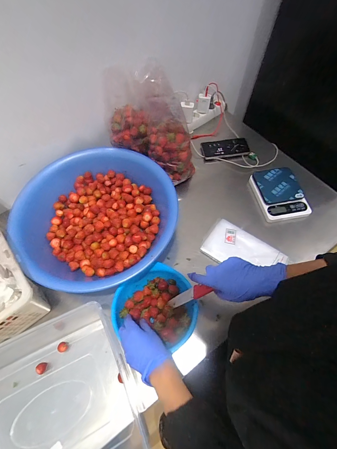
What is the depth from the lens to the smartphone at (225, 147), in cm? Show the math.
Edge pixels: (201, 152), (248, 146)
Physical size parallel to the image plane ≈ 16.8 cm
Size in pixels = √((248 - 201)² + (152 - 146)²) = 47 px
Focal length ≈ 230 px
Distance = focal length · physical size / size in pixels = 230 · 16.8 / 47 = 82.2 cm
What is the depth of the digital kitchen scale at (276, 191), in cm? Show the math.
Edge pixels: (266, 169), (291, 219)
Physical size parallel to the image plane ≈ 17.2 cm
Size in pixels = √((291 - 266)² + (219 - 169)²) = 56 px
Distance = focal length · physical size / size in pixels = 230 · 17.2 / 56 = 70.6 cm
